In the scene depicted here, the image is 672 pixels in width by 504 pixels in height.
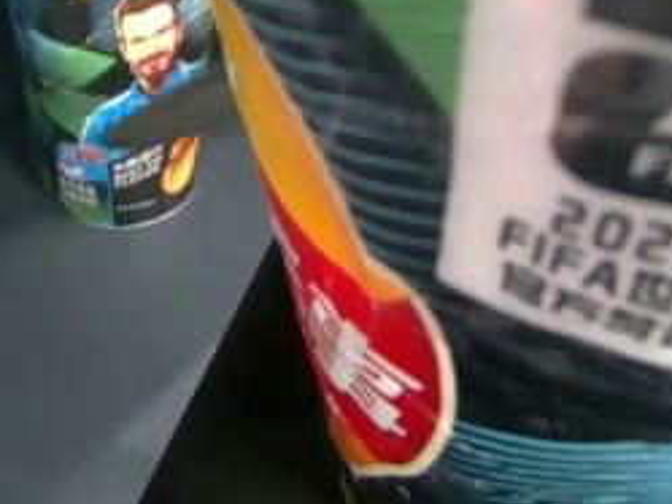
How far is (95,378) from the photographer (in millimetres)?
342

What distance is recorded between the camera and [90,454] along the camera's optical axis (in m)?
0.32

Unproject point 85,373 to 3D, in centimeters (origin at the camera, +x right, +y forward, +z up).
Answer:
(-9.1, 34.3, -4.4)

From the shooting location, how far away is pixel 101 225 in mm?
383

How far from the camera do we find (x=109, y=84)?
1.048 feet

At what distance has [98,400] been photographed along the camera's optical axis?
0.34 meters

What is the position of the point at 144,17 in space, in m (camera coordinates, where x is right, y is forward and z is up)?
(-0.063, 0.305, 0.080)

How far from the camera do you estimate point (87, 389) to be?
339mm

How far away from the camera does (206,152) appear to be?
0.42 meters

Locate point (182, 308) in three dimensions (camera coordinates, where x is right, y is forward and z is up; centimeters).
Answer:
(-6.0, 36.8, -2.2)

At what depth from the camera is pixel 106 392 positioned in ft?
1.11

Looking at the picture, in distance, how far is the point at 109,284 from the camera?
1.211ft
